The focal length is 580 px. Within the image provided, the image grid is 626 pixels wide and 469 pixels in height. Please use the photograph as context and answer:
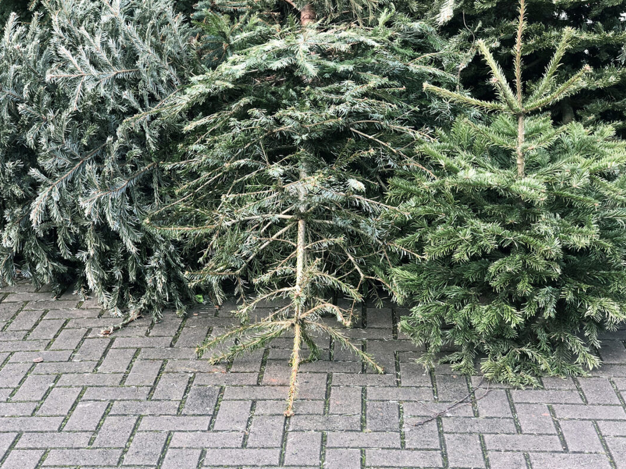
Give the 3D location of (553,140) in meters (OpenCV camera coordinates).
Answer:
(1.31, -0.51, 3.20)

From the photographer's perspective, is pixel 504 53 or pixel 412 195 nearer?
pixel 412 195

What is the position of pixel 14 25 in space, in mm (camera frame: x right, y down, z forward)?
(-2276, -1598, 4358)

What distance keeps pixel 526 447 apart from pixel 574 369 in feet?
2.32

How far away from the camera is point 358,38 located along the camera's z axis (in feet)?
11.5

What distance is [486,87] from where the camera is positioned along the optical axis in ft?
14.7

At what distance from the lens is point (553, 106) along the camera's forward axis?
14.4 ft

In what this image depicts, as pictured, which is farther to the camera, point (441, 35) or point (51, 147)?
point (441, 35)

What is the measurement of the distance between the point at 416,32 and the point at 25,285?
3.39 metres

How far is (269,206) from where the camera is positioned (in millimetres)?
3439

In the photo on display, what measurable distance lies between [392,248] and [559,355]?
1064 mm

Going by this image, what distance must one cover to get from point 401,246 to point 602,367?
51.0 inches

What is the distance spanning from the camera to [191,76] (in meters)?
3.91

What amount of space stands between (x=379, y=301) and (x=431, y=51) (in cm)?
181

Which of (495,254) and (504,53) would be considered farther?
(504,53)

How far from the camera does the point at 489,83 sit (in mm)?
4190

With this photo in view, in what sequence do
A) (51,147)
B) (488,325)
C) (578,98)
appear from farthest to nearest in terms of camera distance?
(578,98), (51,147), (488,325)

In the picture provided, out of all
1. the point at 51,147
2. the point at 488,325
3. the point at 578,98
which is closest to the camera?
the point at 488,325

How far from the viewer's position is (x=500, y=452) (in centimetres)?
262

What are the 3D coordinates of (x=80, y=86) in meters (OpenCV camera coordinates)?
(-1.46, -0.93, 3.61)

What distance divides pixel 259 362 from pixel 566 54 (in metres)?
3.12

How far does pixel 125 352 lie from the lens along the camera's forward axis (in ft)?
11.3

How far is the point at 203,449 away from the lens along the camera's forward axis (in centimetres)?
265
